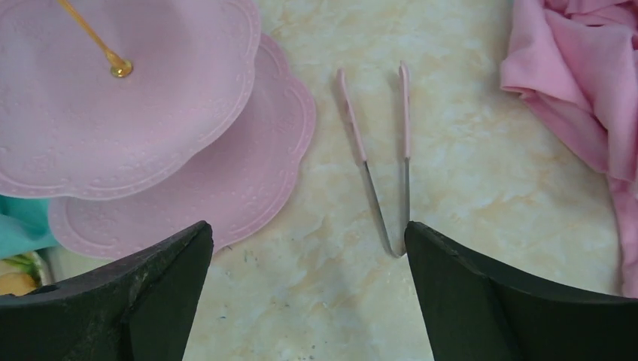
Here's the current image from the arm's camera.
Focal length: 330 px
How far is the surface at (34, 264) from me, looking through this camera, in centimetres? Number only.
27.4
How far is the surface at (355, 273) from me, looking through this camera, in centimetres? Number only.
26.4
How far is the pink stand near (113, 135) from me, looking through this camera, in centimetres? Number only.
20.0
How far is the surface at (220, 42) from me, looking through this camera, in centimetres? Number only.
22.3
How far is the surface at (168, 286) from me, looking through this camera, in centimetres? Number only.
10.3
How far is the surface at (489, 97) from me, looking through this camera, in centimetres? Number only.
31.0
